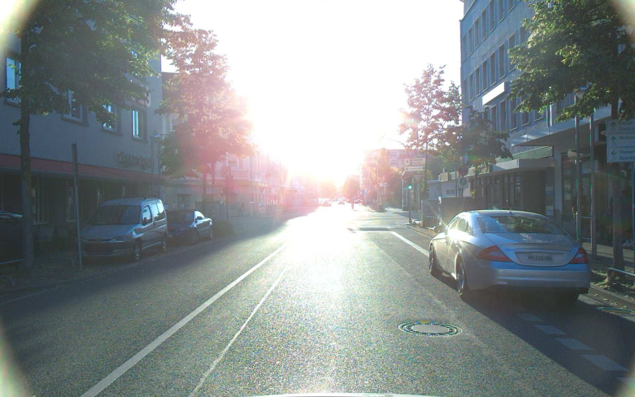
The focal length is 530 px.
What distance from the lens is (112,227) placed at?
49.2ft

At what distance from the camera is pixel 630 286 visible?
9.75m

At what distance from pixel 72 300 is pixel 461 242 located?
6502 mm

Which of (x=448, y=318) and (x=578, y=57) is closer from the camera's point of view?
(x=448, y=318)

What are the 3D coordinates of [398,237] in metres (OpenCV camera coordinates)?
(3.23, 1.72, 22.67)

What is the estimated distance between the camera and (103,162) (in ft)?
76.8

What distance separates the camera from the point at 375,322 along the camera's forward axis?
6.85 m

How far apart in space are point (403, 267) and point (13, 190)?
1260cm

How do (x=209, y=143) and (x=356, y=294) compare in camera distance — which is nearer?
(x=356, y=294)

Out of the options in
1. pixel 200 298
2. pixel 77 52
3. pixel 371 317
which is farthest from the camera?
pixel 77 52

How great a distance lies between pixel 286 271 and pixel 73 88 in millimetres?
5533

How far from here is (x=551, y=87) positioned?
10831mm

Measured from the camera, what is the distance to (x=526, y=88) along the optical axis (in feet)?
36.1

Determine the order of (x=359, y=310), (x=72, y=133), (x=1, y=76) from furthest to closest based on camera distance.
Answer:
(x=72, y=133), (x=1, y=76), (x=359, y=310)

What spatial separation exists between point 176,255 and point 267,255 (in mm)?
3170

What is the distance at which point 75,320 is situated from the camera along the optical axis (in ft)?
23.6

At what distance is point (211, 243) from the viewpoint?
69.9ft

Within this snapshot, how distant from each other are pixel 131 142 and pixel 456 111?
18674mm

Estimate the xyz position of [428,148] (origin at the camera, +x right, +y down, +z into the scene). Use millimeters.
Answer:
(6195, -2591, 31152)

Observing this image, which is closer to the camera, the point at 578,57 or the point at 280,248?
the point at 578,57

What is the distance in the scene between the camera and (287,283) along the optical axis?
9.80 meters

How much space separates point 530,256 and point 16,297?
863cm

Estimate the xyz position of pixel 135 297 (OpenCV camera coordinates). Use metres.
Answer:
(-3.04, 1.58, 8.68)
